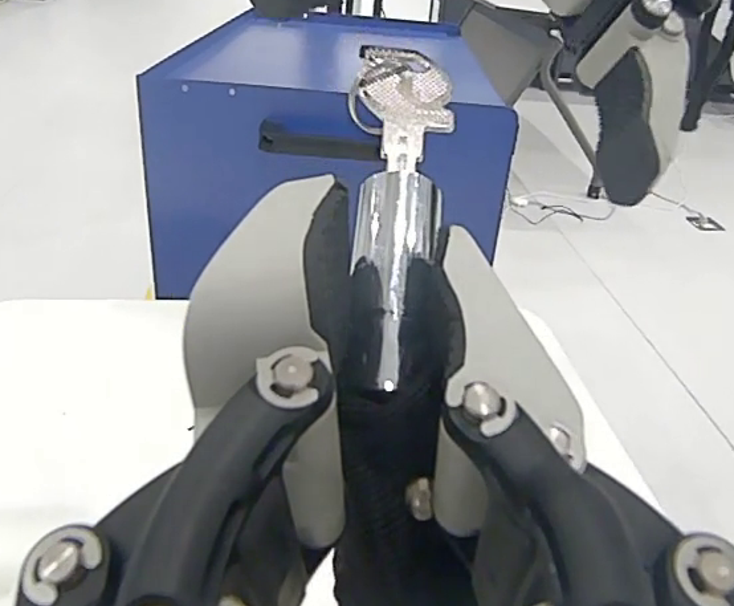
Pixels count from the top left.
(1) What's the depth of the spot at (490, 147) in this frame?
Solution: The camera is 670 millimetres from the spot at (490, 147).
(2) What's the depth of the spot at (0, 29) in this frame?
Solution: The camera is 4409 millimetres from the spot at (0, 29).
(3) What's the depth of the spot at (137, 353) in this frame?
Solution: The camera is 605 millimetres from the spot at (137, 353).
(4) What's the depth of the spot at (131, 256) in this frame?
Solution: The camera is 1942 millimetres from the spot at (131, 256).
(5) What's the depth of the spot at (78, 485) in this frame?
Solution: The camera is 468 millimetres from the spot at (78, 485).
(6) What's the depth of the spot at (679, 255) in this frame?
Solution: The camera is 2270 millimetres from the spot at (679, 255).
